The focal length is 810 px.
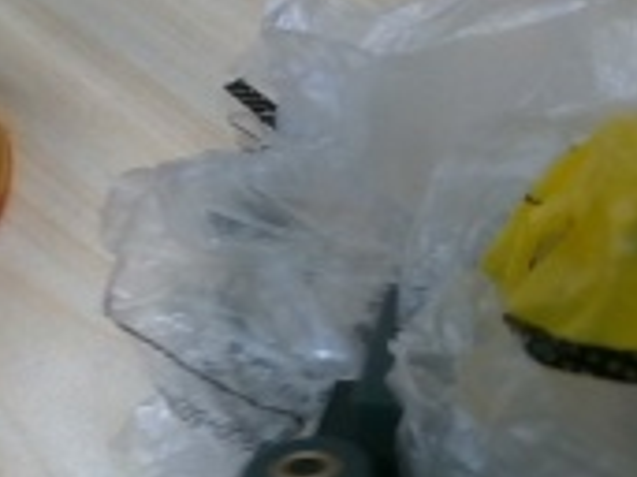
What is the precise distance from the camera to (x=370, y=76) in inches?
3.98

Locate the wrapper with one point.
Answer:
(575, 340)

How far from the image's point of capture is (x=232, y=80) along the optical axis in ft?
0.466

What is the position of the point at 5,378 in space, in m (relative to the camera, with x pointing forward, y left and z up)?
(0.126, 0.044, -0.020)

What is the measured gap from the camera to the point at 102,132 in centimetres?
14.3

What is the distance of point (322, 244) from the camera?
0.318 ft

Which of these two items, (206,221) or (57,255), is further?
(57,255)

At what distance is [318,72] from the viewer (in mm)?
107

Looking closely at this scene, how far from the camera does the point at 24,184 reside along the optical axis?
0.461 ft

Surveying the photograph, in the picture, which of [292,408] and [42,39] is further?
[42,39]

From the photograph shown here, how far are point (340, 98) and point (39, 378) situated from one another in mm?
61

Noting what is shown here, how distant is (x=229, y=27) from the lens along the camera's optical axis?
0.148 metres

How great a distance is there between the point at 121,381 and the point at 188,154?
0.128 ft

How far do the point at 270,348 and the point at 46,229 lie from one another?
2.27 inches

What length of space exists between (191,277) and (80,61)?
0.066m

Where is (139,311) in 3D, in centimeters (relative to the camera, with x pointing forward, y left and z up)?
(10.1, 2.0, -0.9)

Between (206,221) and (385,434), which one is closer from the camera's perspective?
(385,434)

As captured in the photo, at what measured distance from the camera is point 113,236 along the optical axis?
12.0cm
